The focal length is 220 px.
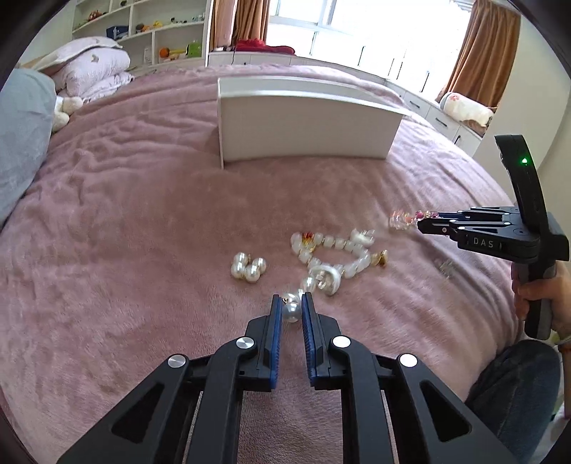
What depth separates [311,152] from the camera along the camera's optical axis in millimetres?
300

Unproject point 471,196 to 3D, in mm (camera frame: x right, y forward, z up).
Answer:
(386, 330, 106)

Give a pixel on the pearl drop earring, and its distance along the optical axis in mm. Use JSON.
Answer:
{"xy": [292, 312], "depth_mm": 128}

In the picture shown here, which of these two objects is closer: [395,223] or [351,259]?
[351,259]

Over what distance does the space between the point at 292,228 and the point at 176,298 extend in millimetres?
121

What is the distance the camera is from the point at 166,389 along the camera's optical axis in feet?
0.16

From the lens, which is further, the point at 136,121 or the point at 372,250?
the point at 136,121

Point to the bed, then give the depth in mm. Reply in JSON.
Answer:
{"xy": [142, 221], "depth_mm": 186}

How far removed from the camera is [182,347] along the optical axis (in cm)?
11.3

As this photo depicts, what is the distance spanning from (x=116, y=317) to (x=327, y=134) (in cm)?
32.1

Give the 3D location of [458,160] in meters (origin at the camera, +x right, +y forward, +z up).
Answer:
(0.489, 0.453, 0.249)

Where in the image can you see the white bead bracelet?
[333,250]

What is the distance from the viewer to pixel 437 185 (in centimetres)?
31.8

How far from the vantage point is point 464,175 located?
39.4cm

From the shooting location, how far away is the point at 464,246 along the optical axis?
0.471 feet

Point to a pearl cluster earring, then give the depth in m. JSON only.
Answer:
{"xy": [248, 268], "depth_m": 0.160}

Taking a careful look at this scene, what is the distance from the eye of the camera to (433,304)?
0.500ft

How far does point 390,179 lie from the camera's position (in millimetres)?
294

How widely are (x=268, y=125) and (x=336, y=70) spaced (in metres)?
1.32

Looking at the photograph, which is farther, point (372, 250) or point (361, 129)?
point (361, 129)

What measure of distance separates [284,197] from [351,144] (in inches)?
6.38
